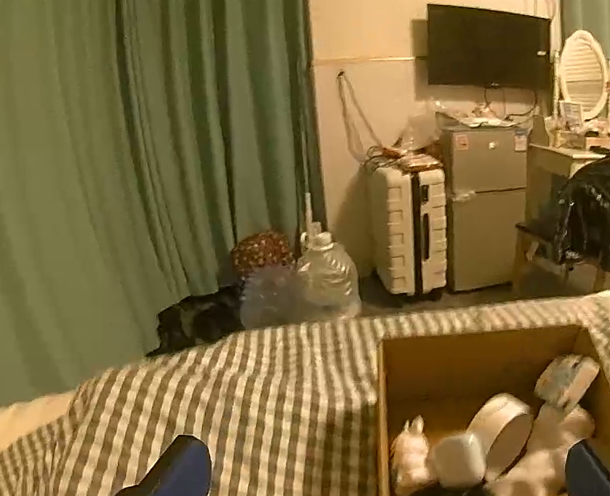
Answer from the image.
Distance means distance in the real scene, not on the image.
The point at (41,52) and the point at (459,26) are 185cm apart.
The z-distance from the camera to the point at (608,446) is 30cm.
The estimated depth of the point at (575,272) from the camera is 197cm.
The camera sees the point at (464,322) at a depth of 59cm.
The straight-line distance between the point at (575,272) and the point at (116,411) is 221cm.
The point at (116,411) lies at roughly 38cm from the camera.
